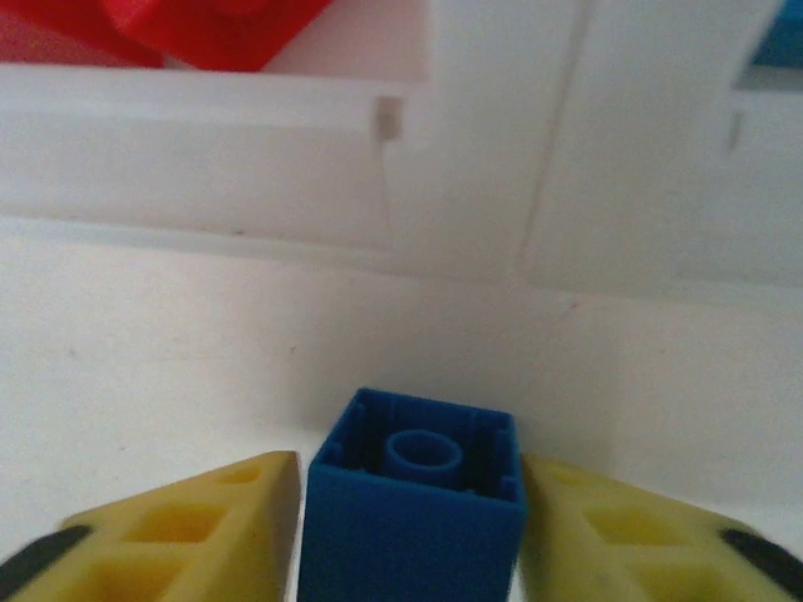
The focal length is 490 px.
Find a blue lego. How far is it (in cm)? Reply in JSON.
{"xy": [417, 513], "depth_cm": 7.0}
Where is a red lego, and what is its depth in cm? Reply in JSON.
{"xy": [210, 34], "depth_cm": 7.0}
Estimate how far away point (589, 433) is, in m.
0.096
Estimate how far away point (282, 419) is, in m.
0.106
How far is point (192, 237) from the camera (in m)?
0.101
